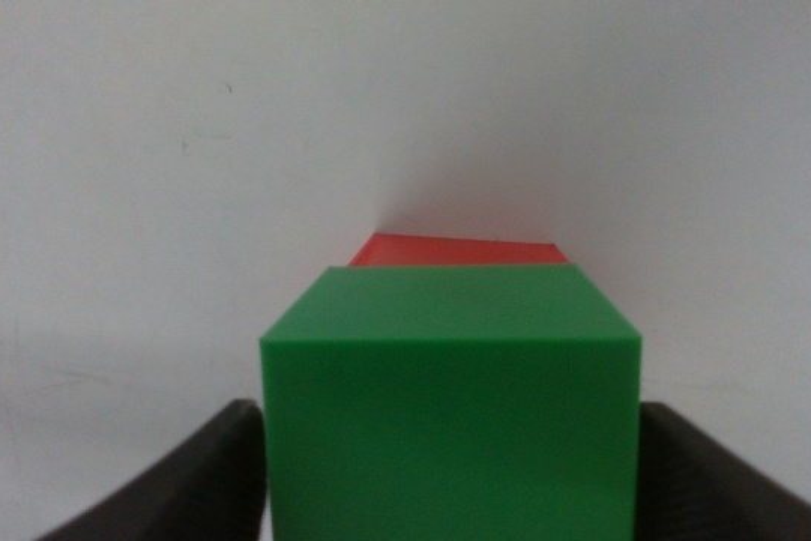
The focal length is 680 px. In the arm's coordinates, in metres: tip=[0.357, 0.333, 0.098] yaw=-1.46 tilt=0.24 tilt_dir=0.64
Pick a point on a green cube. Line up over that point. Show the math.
Green cube: pixel (451, 414)
Where the gripper would land: (443, 450)
Error right in the picture: about 0.002 m
Error up in the picture: about 0.015 m
Picture right, in the arm's axes = (cos(yaw), sin(yaw)) = (cos(-1.46), sin(-1.46)) = (0.111, -0.994)
Picture up, in the arm's axes = (-sin(yaw), cos(yaw)) = (0.994, 0.111)
Move = error right * picture right + error up * picture up = 0.002 * (0.111, -0.994) + 0.015 * (0.994, 0.111) = (0.015, 0.000) m
Target = tip + move = (0.357, 0.333) + (0.015, 0.000) = (0.372, 0.333) m
Distance to move = sqrt(0.015^2 + 0.000^2) = 0.015 m
Lined up before the move (within 0.02 m)? 0.015 < 0.02, so yes
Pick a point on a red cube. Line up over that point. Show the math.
Red cube: pixel (458, 251)
Where the gripper would land: (443, 450)
Error right in the picture: about -0.001 m
Error up in the picture: about 0.027 m
Picture right, in the arm's axes = (cos(yaw), sin(yaw)) = (cos(-1.46), sin(-1.46)) = (0.111, -0.994)
Picture up, in the arm's axes = (-sin(yaw), cos(yaw)) = (0.994, 0.111)
Move = error right * picture right + error up * picture up = -0.001 * (0.111, -0.994) + 0.027 * (0.994, 0.111) = (0.027, 0.004) m
Target = tip + move = (0.357, 0.333) + (0.027, 0.004) = (0.384, 0.337) m
Distance to move = sqrt(0.027^2 + 0.004^2) = 0.027 m
Lined up before the move (within 0.02 m)? 0.027 >= 0.02, so no
